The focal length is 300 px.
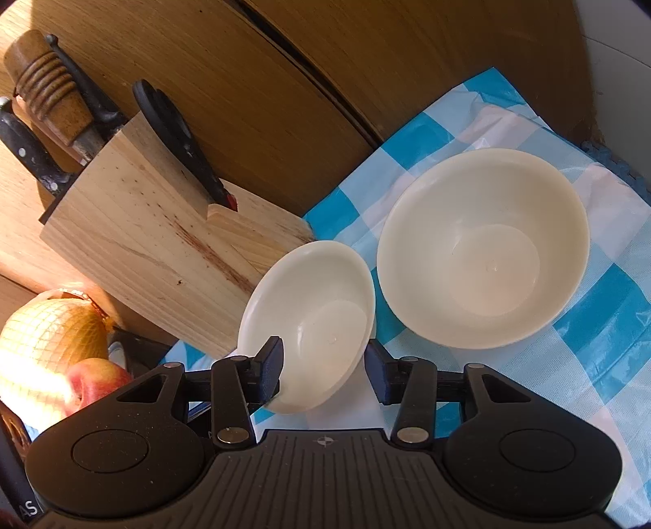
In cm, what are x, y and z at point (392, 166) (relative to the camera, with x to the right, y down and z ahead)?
(6.0, -9.5, 25.0)

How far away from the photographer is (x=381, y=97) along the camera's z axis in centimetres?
23.1

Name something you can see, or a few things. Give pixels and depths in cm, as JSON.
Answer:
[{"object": "tilted small bowl", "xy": [313, 322], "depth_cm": 20.2}]

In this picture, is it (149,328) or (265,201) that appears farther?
(149,328)

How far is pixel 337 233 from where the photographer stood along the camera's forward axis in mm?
263

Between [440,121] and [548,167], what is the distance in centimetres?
14.3

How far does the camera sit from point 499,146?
190 mm

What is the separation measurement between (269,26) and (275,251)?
0.573ft

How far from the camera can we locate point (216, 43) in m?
0.17

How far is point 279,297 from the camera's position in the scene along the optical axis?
202mm

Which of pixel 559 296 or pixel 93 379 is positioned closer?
pixel 559 296

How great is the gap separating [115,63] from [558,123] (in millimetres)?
514

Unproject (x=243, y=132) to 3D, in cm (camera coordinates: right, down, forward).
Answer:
(-6.6, -11.7, 22.5)

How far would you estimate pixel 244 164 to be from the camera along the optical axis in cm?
24.5

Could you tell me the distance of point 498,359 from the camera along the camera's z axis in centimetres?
13.8

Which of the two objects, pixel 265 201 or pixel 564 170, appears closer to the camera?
pixel 564 170

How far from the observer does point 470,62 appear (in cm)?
21.6

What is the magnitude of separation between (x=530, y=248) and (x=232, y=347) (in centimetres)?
26.5
